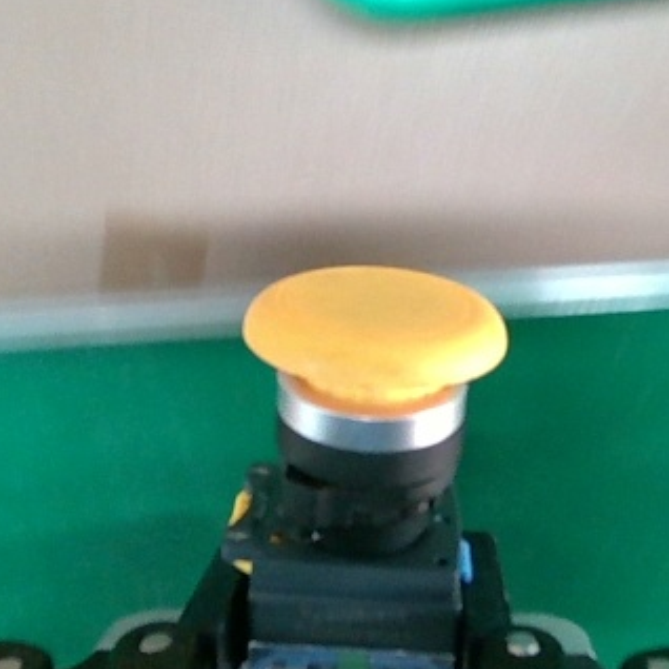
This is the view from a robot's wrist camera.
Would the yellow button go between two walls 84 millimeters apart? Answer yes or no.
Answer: Yes
